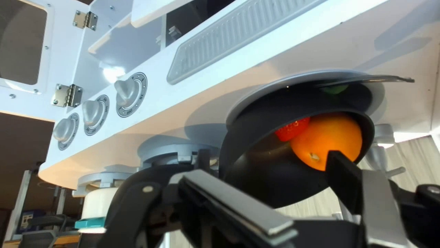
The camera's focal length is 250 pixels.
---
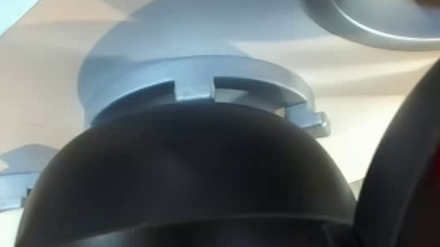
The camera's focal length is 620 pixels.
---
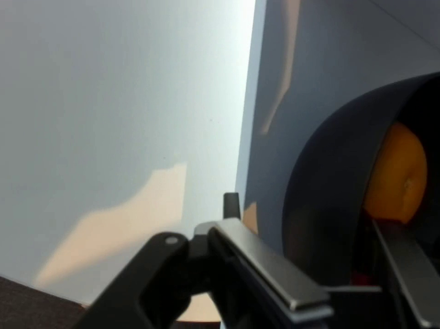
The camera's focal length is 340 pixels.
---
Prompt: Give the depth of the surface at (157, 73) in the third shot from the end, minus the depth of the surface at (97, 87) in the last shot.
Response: 8.7 centimeters

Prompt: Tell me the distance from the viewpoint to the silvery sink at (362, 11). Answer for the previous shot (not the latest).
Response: 28.7 centimeters

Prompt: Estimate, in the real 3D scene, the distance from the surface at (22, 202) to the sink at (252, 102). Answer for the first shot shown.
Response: 535.9 centimeters

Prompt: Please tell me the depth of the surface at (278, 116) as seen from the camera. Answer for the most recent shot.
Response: 20.8 centimeters

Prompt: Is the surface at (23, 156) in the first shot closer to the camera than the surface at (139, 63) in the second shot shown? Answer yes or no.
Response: no

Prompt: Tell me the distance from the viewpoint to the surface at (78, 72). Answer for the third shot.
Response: 19.1 centimeters

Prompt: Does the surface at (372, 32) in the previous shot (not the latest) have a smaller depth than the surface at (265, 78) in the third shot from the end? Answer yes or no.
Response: no

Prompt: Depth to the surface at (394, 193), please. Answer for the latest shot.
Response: 17.5 centimeters

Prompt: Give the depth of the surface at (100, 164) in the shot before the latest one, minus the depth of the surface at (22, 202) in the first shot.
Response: -396.2 centimeters

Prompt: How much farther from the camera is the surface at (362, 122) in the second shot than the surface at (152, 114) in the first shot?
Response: 11.9 centimeters

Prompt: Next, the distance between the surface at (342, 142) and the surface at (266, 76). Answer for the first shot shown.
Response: 11.2 centimeters

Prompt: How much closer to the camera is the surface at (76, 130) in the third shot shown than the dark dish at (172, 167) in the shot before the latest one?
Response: 4.7 centimeters

